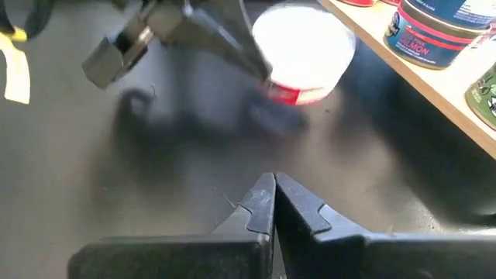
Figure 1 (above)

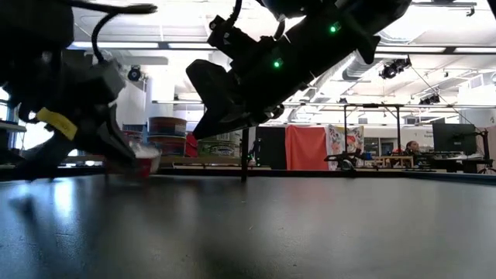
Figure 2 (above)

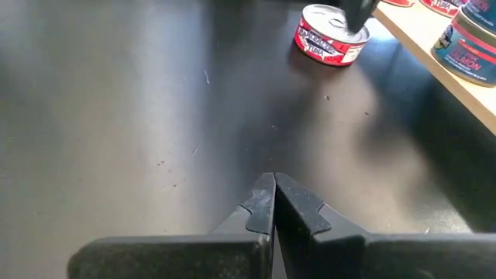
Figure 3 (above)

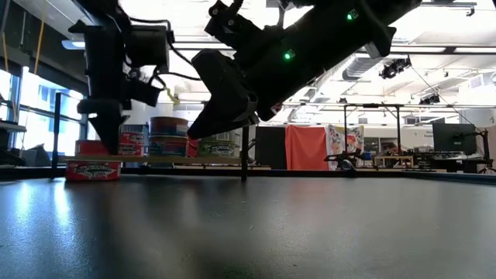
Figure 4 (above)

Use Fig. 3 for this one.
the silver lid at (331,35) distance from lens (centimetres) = 28.4
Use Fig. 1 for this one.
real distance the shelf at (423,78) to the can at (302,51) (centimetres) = 12.8
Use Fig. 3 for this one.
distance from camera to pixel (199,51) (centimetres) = 26.8
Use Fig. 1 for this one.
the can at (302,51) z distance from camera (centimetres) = 21.0
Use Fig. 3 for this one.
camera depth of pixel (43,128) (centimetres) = 17.2
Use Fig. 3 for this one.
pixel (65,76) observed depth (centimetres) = 20.7
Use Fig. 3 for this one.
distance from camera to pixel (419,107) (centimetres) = 28.7
